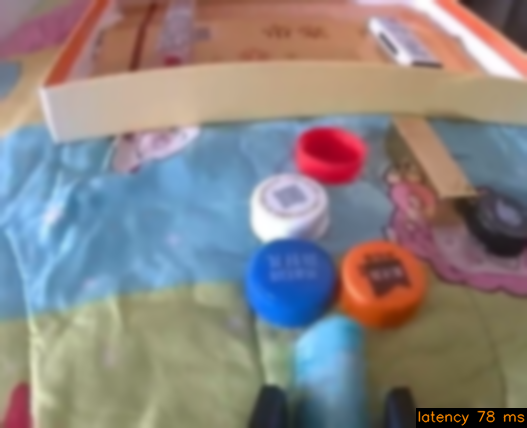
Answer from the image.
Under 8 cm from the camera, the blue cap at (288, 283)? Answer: No
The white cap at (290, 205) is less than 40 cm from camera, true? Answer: Yes
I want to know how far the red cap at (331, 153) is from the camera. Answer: Approximately 20.0 cm.
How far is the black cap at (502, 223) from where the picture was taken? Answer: The depth is 16.2 cm.
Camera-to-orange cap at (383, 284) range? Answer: Maybe 13.7 cm.
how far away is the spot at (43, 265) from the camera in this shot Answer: Roughly 15.5 cm.
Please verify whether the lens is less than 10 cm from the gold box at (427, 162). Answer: No
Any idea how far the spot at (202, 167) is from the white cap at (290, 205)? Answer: ~5.0 cm
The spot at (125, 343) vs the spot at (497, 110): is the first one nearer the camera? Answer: Yes
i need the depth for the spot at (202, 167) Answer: It's 19.1 cm away.
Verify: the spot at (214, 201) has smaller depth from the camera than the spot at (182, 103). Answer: Yes
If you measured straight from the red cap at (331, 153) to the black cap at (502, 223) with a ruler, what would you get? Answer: About 8.3 cm.
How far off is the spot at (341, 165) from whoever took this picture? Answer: It's 18.2 cm away.
